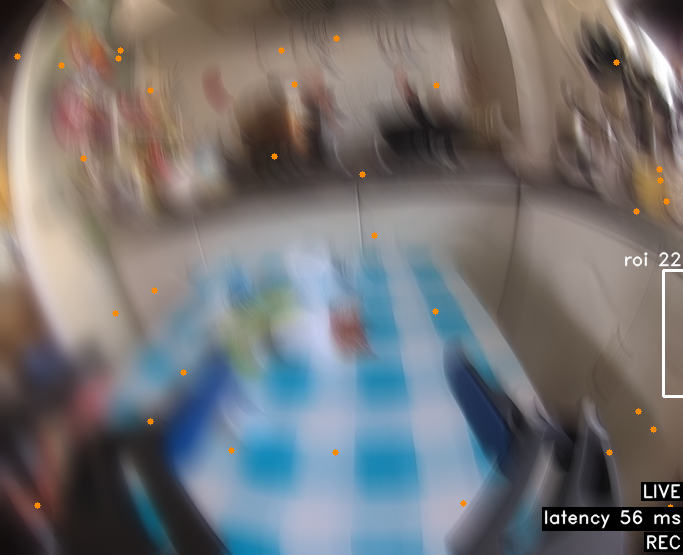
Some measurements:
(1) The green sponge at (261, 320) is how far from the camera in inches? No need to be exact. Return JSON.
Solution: {"estimate_in": 13}
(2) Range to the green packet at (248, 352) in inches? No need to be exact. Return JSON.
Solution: {"estimate_in": 13}
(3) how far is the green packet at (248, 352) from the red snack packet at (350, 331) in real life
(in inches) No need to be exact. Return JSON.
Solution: {"estimate_in": 6}
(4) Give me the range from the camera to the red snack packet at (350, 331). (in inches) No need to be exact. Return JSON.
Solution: {"estimate_in": 14}
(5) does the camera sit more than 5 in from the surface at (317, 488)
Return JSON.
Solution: {"estimate": true}
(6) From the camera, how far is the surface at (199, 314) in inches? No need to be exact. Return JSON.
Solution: {"estimate_in": 18}
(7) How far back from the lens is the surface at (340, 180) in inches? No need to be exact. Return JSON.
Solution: {"estimate_in": 20}
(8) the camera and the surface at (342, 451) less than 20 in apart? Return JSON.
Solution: {"estimate": true}
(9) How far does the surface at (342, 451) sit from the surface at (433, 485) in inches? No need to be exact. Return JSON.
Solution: {"estimate_in": 4}
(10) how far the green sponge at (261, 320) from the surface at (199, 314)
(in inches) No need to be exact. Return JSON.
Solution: {"estimate_in": 9}
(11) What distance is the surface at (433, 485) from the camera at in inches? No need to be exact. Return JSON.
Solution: {"estimate_in": 7}
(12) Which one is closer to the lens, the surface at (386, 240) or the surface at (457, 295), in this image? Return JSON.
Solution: {"estimate": "surface at (457, 295)"}
